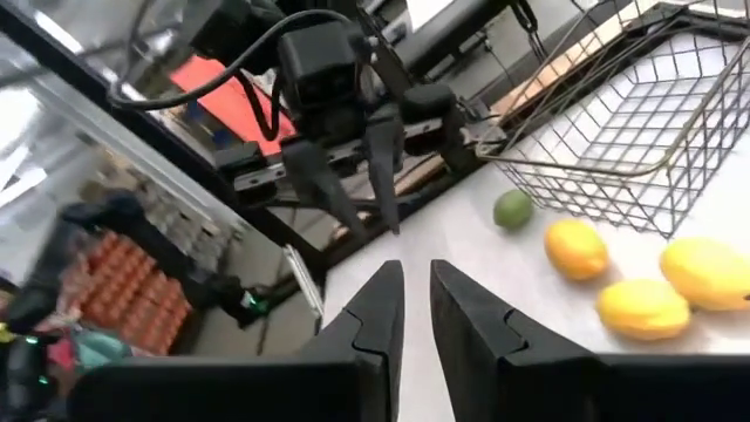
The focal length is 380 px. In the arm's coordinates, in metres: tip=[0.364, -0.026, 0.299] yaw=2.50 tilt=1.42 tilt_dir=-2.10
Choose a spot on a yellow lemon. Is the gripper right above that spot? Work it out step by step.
Yellow lemon: pixel (574, 244)
Where the gripper would land: below the image
Offset right in the image: about 0.051 m
Offset up in the image: about 0.236 m
Image right, in the arm's axes = (cos(yaw), sin(yaw)) = (cos(2.50), sin(2.50)) = (-0.801, 0.598)
Image up, in the arm's axes = (-sin(yaw), cos(yaw)) = (-0.598, -0.801)
Move = offset right * image right + offset up * image up = 0.051 * (-0.801, 0.598) + 0.236 * (-0.598, -0.801) = (-0.182, -0.159) m
Goal = tip + move = (0.364, -0.026) + (-0.182, -0.159) = (0.182, -0.185) m
Length of the move = sqrt((-0.182)^2 + (-0.159)^2) = 0.242 m
Lined up (within 0.02 m)? 0.242 >= 0.02, so no
